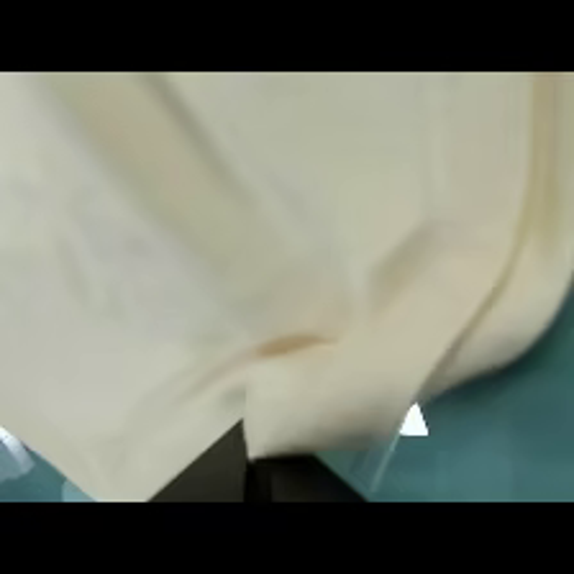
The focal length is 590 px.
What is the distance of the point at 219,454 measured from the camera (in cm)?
15.9

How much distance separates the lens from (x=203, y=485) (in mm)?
139
